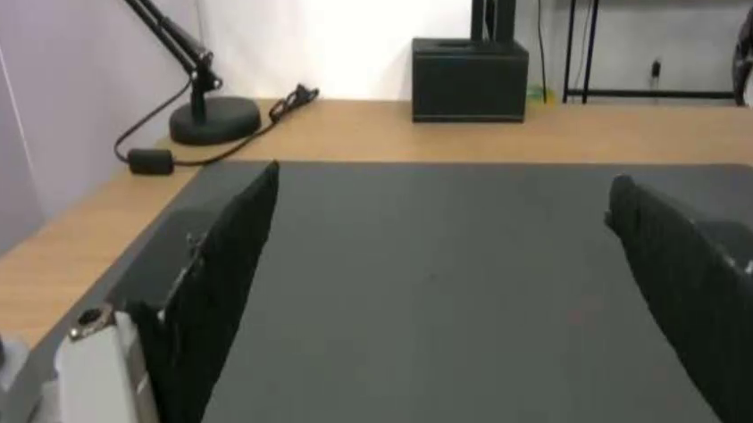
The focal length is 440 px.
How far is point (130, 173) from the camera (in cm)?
61.9
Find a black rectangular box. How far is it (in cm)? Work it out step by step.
Position in the image: (468, 79)
Endpoints: (412, 80), (526, 80)
Size in pixels = 526 - 412 = 114 px
True size ~ 19.9 cm
Depth = focal length * true size / size in pixels = 440 * 19.9 / 114 = 76.8 cm
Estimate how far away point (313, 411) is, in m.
0.312
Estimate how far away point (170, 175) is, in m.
0.613
